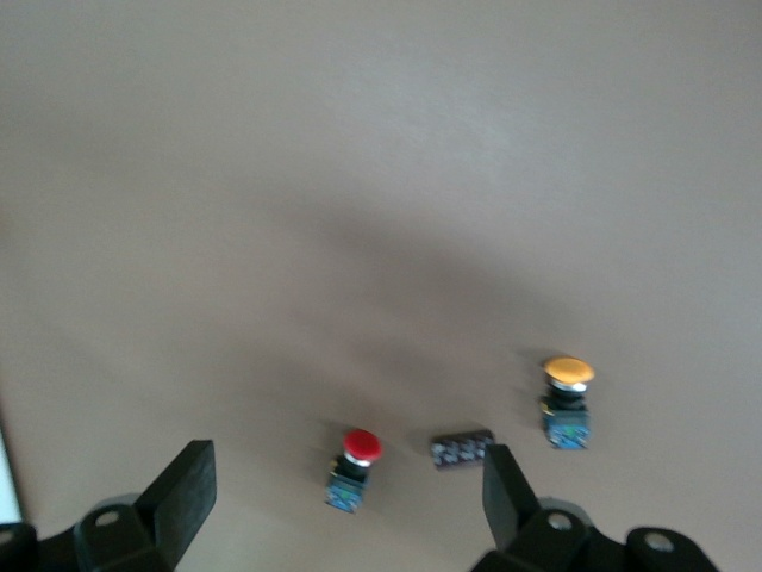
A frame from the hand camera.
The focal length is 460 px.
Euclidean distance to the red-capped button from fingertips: 31 centimetres
